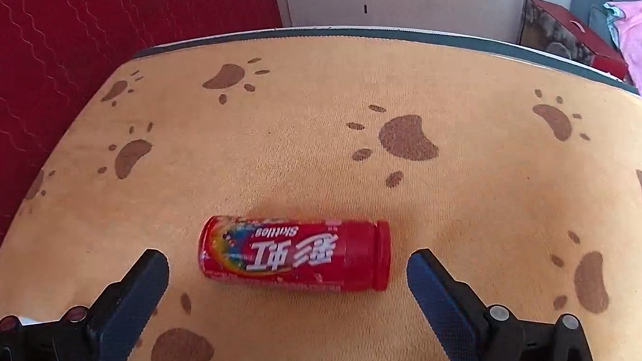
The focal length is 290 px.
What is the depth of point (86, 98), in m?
0.344
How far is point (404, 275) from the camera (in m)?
0.135
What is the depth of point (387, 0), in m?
1.154
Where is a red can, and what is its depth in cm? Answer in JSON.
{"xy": [331, 255], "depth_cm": 12.2}
